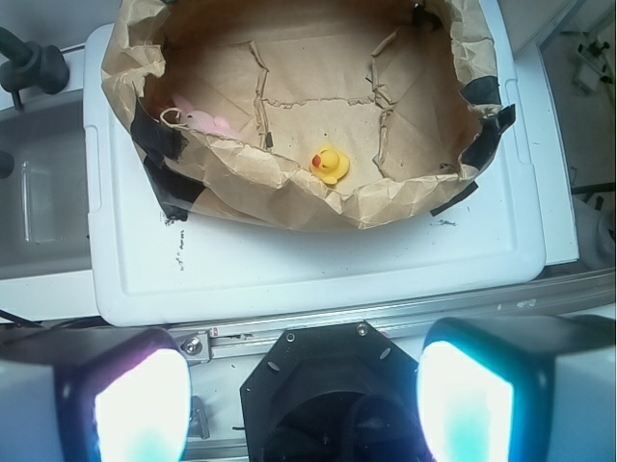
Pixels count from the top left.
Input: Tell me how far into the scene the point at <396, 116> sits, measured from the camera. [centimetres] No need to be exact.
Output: In this image, the depth of the point at <396, 116> is roughly 28 cm.
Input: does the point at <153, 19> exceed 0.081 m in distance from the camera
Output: yep
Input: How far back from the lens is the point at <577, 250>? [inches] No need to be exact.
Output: The z-distance from the camera to the point at <577, 250> is 11 in.
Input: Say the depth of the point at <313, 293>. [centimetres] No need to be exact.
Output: The distance between the lens and the point at <313, 293> is 27 cm.
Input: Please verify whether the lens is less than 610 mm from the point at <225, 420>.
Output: yep
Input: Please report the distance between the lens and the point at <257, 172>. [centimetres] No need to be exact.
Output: From the lens, the point at <257, 172> is about 18 cm away.
